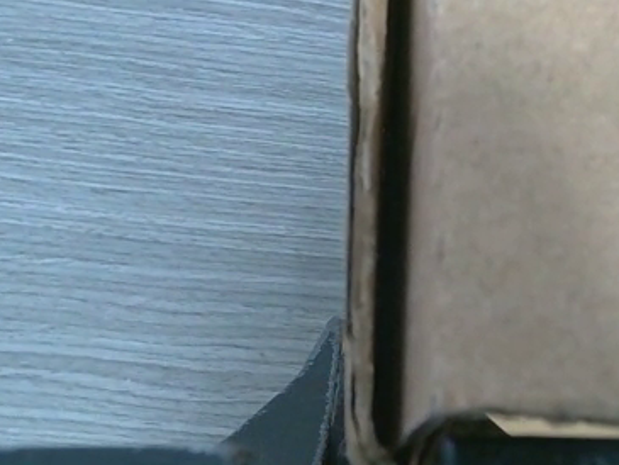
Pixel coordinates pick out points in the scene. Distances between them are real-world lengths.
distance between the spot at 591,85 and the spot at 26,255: 21 centimeters
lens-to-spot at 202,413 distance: 21 centimeters
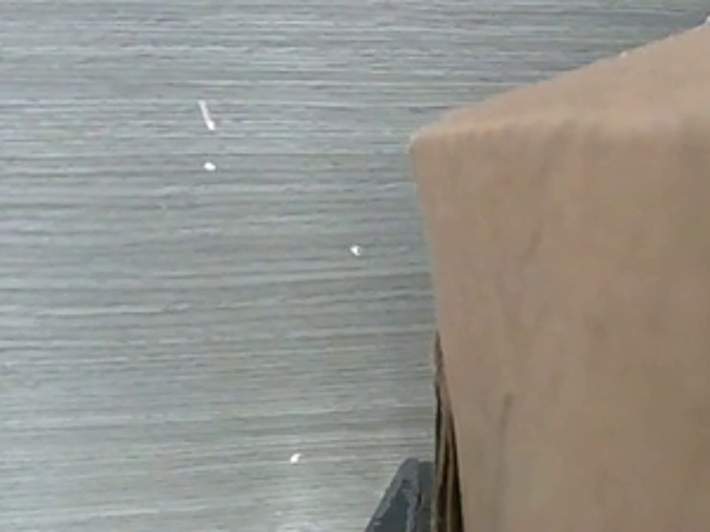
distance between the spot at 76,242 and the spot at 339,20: 12 centimeters
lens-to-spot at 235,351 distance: 31 centimeters
